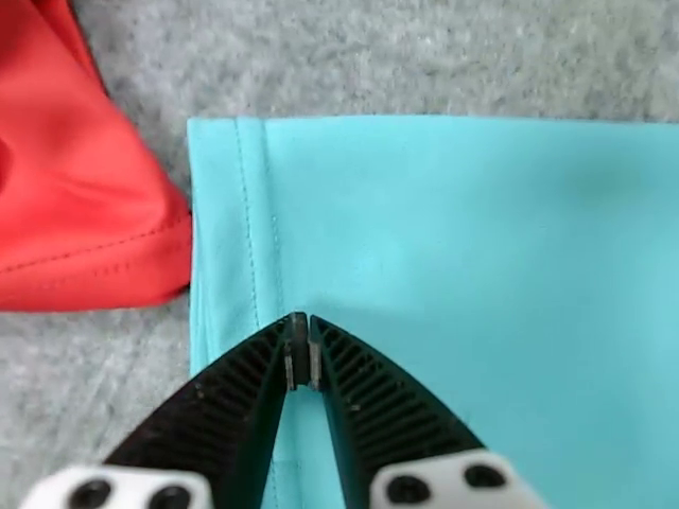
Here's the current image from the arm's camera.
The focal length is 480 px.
Operator: What is the depth value of the teal shirt at <477, 266>?
Robot: ~13.2 centimeters
Operator: What is the distance between the camera and the crumpled red shirt at <74, 180>?
Robot: ~11.3 centimeters
Operator: what is distance of the spot at pixel <455, 183> to the camera
Robot: ~13.2 centimeters
